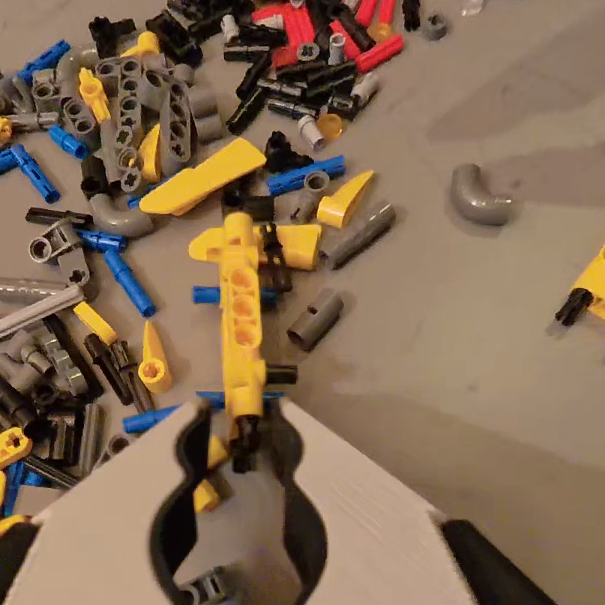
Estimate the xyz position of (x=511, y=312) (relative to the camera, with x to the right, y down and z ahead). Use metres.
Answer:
(0.056, 0.007, 0.177)

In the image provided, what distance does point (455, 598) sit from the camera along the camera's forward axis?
76mm

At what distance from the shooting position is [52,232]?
0.611 ft

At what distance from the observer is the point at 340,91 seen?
0.216 metres

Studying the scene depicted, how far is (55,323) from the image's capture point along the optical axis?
17.6 centimetres

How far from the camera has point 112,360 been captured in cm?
16.9

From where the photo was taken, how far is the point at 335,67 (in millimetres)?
218

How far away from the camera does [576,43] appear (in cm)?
22.6

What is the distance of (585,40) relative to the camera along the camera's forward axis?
226 mm

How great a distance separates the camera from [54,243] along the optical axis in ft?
0.612
